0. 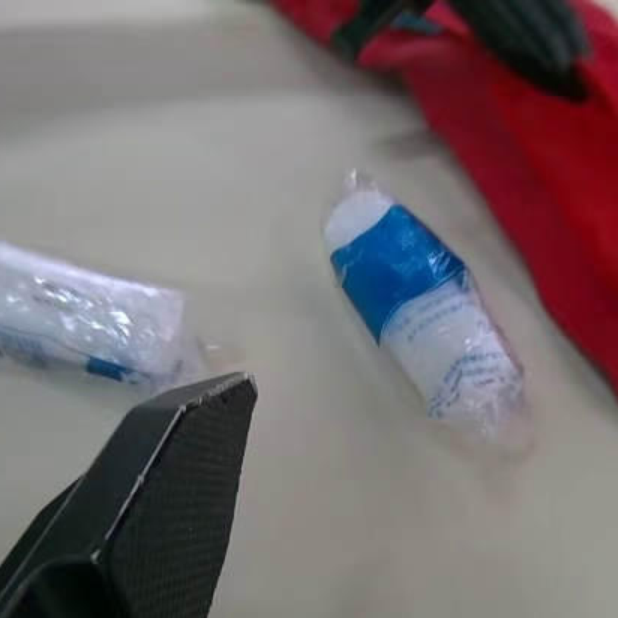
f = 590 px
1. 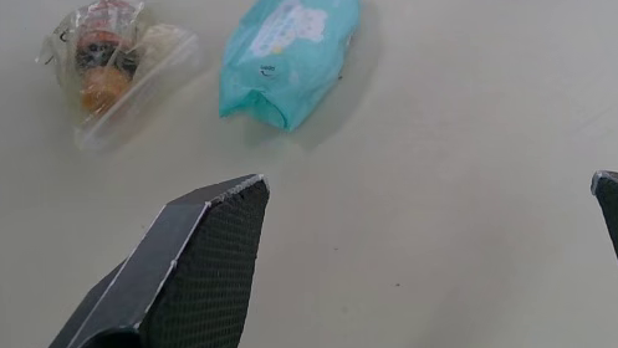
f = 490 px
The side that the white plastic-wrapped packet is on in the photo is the left.
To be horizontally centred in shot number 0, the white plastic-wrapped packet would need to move left.
